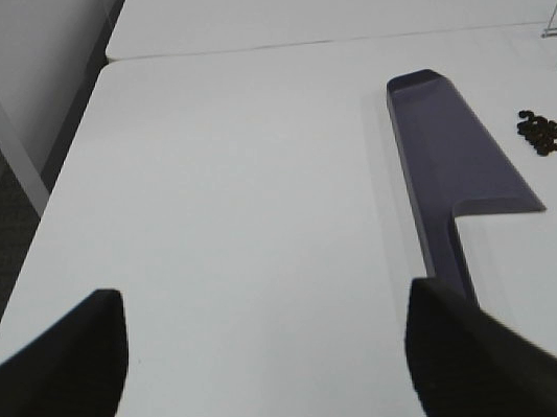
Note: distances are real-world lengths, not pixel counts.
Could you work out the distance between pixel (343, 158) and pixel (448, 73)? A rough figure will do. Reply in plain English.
In the real scene, pixel (343, 158) and pixel (448, 73) are separated by 19 cm, point to point.

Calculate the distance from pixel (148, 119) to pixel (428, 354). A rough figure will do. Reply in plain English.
Pixel (148, 119) and pixel (428, 354) sit about 52 cm from each other.

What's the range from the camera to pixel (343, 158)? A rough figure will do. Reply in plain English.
The depth of pixel (343, 158) is 52 cm.

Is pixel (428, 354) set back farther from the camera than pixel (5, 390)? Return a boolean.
true

